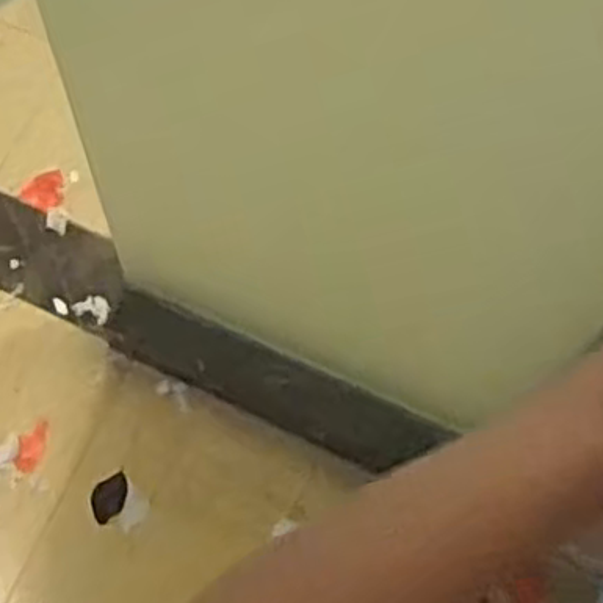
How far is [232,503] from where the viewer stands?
139.6 cm

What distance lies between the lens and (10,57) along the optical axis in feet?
5.373

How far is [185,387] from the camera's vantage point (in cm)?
144.3

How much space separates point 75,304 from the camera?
148.7 centimetres

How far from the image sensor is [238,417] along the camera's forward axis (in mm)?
1433

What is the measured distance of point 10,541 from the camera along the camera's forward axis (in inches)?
54.15

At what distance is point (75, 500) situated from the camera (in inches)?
54.90

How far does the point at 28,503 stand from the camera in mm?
1392

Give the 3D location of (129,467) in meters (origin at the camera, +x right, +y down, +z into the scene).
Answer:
(-0.247, 0.233, 1.412)

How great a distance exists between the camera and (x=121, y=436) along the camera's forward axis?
1420mm

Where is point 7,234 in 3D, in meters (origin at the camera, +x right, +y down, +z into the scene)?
(-0.473, -0.107, 1.539)
